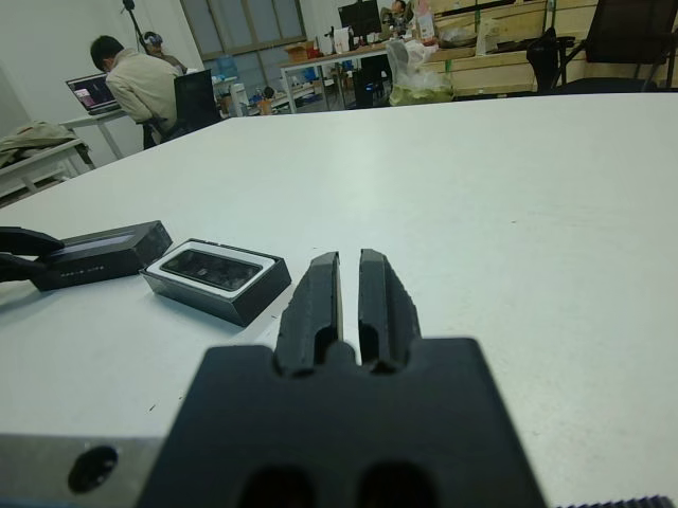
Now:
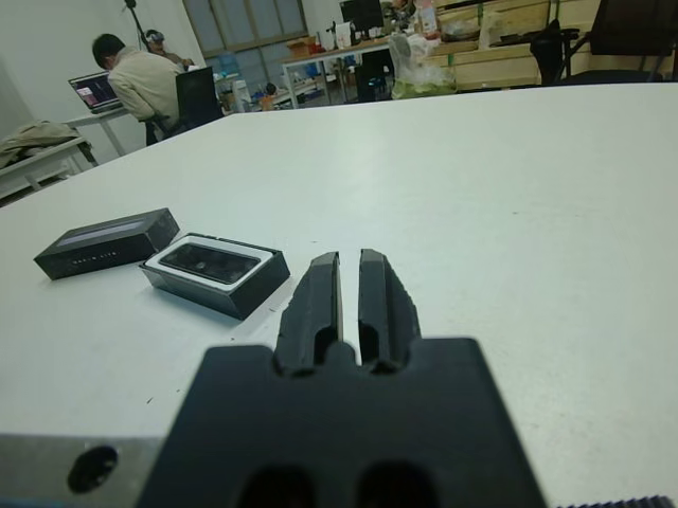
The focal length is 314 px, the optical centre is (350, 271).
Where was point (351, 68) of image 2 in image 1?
[349, 73]
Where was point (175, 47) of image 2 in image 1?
[173, 49]
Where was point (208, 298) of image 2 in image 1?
[210, 305]
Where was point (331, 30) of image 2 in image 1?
[329, 34]
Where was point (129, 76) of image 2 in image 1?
[127, 78]
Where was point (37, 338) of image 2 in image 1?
[37, 343]
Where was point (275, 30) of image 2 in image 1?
[274, 34]
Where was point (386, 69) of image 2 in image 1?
[383, 74]
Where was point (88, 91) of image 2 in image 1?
[85, 92]
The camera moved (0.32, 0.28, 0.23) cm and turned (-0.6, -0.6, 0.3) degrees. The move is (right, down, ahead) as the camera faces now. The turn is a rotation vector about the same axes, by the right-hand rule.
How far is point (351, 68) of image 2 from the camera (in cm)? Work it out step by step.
In image 1: (349, 73)
Lens distortion: small
Without the rotation = (349, 73) rotated by (0.6, 0.6, -0.3) degrees = (351, 68)
Disparity in x = 351 - 351 = 0 px, too small to triangulate
Depth by eye ≈ 363.8 cm
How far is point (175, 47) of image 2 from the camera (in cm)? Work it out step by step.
In image 1: (173, 49)
Lens distortion: small
Without the rotation = (173, 49) rotated by (0.6, 0.6, -0.3) degrees = (175, 46)
Disparity in y = 46 - 47 = -1 px, too small to triangulate
Depth by eye ≈ 345.4 cm
